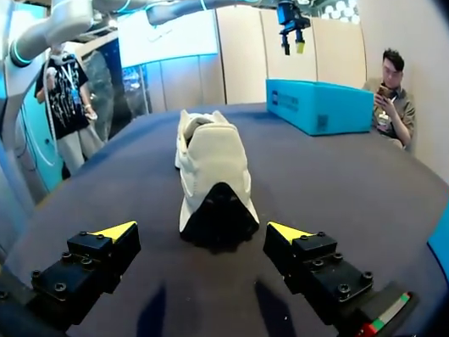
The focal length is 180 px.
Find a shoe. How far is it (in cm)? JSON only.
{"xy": [218, 216], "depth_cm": 15.9}
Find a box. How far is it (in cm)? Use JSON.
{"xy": [321, 108], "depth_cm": 38.8}
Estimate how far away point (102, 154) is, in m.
0.472
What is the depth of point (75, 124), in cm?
111.2
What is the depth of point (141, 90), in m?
2.046
